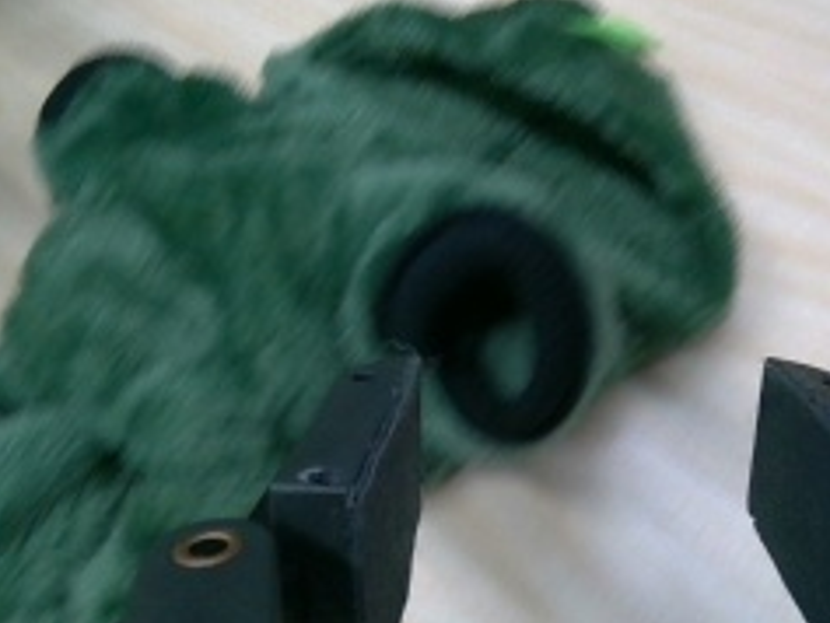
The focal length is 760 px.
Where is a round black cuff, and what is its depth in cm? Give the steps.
Position in the image: (502, 320)
Opposite edges: (420, 237), (578, 401)
Size in the image = √((578 - 420)² + (401 - 237)²) = 228 px
Actual size ≈ 4.1 cm
Depth = focal length × actual size / size in the image = 760 × 4.1 / 228 = 13.7 cm
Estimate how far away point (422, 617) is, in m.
0.159
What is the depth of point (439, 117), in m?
0.197
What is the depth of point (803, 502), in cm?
8.9
